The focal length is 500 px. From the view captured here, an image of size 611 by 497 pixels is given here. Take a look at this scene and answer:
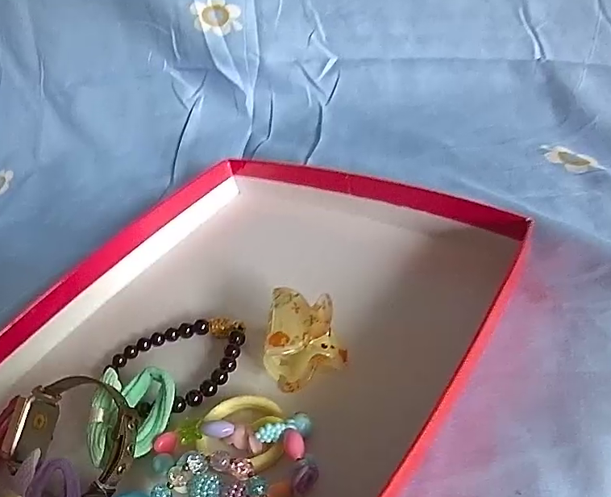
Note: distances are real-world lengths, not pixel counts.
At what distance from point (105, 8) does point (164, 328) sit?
1.288 ft

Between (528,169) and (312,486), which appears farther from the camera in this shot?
(528,169)

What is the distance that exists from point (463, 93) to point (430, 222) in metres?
0.175

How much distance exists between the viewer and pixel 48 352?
0.245 m

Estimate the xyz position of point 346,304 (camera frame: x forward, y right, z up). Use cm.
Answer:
(24.2, 2.0, -2.7)

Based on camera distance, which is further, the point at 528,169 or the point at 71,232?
the point at 71,232

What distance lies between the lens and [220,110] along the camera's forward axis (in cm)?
45.0

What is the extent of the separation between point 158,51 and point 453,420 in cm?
42.9

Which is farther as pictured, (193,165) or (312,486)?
(193,165)

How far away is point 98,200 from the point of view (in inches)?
16.87

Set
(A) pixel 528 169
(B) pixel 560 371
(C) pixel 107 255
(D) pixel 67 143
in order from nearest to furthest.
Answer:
(B) pixel 560 371
(C) pixel 107 255
(A) pixel 528 169
(D) pixel 67 143

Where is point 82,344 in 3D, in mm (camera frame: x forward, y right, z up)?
(247, -121, -49)

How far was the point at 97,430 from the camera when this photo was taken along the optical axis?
0.174 m

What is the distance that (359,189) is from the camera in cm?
29.8

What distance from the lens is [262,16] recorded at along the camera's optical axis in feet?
1.420

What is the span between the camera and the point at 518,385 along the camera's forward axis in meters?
0.189

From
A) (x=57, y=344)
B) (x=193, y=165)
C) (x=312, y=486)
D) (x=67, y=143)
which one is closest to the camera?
(x=312, y=486)

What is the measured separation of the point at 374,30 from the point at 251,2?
11.5 centimetres

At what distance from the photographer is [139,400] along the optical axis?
20.1 centimetres

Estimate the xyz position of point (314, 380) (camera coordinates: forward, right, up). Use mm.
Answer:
(206, 5, -55)

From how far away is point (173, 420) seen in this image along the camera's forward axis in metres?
0.196

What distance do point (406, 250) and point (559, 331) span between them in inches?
3.70

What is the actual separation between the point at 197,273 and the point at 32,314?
0.097m
